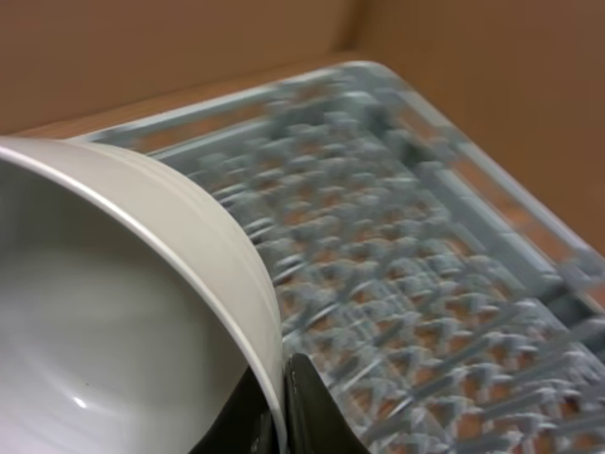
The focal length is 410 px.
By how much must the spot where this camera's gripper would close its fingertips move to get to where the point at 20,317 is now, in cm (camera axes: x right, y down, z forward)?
(-8.7, -0.5, 3.4)

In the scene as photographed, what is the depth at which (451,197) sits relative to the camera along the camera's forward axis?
19.08 inches

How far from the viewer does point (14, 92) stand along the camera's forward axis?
39.1cm

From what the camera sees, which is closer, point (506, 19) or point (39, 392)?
point (39, 392)

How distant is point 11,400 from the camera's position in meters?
0.123

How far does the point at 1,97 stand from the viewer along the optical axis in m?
0.387

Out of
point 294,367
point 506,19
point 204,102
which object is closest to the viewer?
point 294,367

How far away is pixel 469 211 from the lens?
47.3 centimetres

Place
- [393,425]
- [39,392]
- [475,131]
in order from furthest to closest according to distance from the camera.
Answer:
[475,131] > [393,425] > [39,392]

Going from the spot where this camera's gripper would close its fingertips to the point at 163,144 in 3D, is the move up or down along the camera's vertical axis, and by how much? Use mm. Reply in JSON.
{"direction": "up", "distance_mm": 115}

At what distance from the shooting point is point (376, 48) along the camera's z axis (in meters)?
0.664

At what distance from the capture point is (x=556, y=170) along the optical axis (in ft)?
1.772

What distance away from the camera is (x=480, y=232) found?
18.66 inches

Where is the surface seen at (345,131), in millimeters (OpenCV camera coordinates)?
(55, -122, 526)

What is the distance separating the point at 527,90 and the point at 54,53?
54.8 cm

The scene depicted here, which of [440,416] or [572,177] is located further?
[572,177]

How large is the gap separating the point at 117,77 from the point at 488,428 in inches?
20.41

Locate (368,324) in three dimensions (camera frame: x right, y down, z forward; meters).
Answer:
(0.062, 0.092, 0.391)

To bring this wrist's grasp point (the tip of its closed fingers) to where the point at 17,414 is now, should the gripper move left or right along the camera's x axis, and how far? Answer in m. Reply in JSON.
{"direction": "left", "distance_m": 0.083}

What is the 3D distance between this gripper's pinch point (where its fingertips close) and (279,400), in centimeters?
2.3

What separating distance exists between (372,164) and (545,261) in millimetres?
213

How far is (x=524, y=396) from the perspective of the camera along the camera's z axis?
38.5 cm

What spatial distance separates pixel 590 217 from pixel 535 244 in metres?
0.156

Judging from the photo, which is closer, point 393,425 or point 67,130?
point 393,425

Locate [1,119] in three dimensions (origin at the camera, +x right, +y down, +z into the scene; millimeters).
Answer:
(-311, -112, 402)

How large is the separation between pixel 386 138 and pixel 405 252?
0.526 feet

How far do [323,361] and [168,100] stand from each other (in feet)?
1.230
